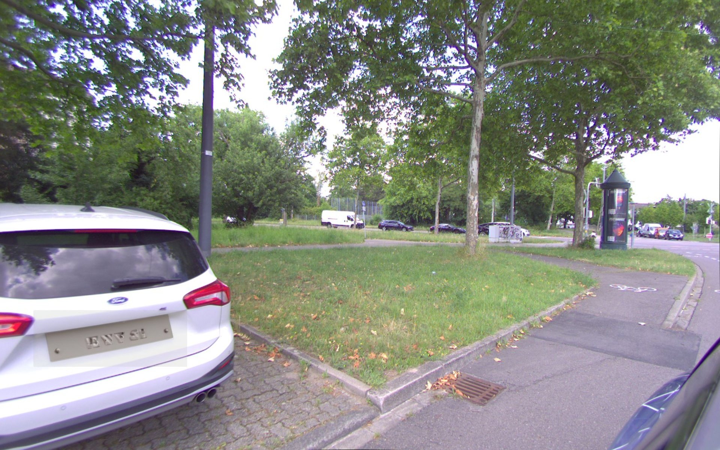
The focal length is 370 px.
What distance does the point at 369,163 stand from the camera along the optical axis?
43161 millimetres

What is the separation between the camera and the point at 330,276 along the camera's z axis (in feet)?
25.8

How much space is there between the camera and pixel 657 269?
11.7 meters

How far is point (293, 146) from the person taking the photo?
27.7 meters

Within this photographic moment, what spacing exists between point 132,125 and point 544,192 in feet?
184

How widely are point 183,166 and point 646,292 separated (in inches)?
788

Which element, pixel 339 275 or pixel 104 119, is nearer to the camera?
pixel 339 275

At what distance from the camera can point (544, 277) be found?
8773mm

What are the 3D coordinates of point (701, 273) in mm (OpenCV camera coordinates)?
(11007, 1603, 11816)

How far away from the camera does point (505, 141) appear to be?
697 inches

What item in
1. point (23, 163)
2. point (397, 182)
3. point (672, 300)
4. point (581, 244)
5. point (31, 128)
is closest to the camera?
point (672, 300)

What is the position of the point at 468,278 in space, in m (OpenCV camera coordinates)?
(2.49, 1.21, 8.14)

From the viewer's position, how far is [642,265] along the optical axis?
12329 mm

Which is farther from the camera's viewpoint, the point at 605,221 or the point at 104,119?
the point at 605,221

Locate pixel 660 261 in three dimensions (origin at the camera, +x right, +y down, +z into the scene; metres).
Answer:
(11.43, 1.46, 13.93)

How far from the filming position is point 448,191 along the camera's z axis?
60.4m

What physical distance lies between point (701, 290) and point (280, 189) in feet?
81.1

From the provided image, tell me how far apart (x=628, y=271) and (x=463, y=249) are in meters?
4.90

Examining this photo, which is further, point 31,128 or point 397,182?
point 397,182

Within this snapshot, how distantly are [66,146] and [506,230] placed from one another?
1144 inches

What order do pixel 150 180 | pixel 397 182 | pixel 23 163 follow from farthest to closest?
pixel 397 182, pixel 23 163, pixel 150 180

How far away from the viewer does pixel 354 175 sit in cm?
3986

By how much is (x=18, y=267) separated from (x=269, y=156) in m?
27.5
